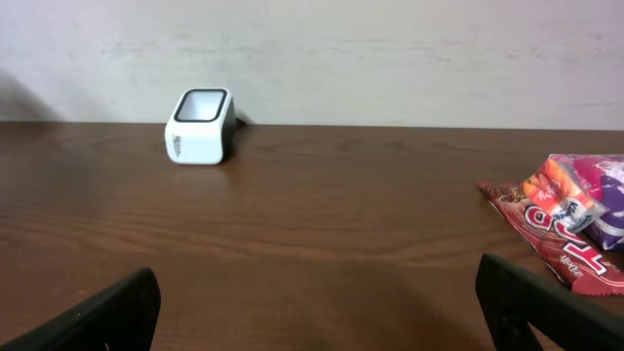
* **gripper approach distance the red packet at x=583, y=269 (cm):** 14.7
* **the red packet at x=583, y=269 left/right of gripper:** right
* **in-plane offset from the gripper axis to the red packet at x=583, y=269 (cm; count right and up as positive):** (24.1, -12.0)
